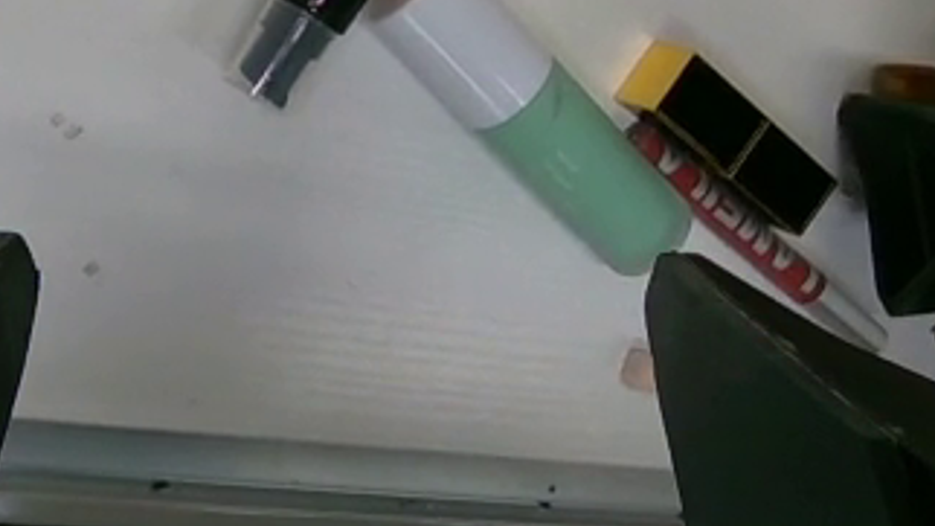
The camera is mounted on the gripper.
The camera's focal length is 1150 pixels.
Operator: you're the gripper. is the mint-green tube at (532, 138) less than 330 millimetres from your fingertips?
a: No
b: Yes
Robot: b
